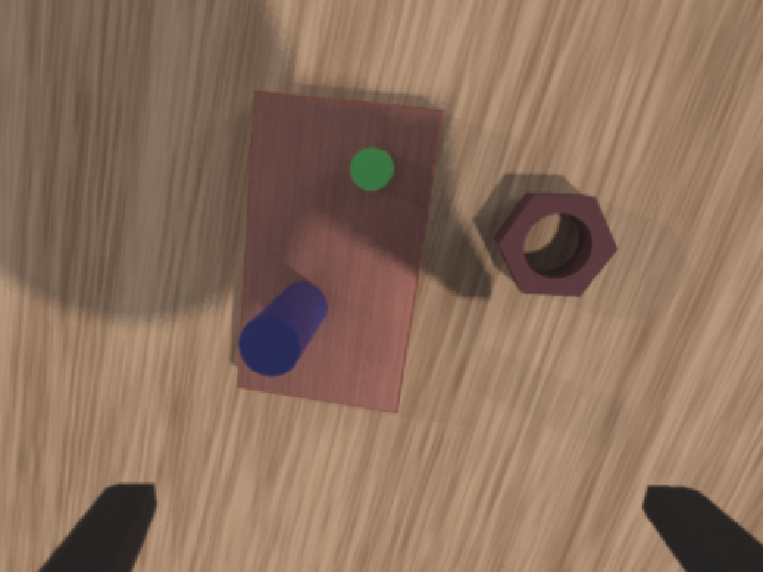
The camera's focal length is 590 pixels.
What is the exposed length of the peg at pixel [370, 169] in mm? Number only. 8
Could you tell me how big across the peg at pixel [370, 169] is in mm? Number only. 8
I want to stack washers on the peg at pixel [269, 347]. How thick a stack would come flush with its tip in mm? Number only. 29
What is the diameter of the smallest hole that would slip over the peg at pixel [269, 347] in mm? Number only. 11
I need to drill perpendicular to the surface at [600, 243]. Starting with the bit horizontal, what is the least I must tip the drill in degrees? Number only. 89
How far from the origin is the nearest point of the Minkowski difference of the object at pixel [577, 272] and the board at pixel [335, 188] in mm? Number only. 14
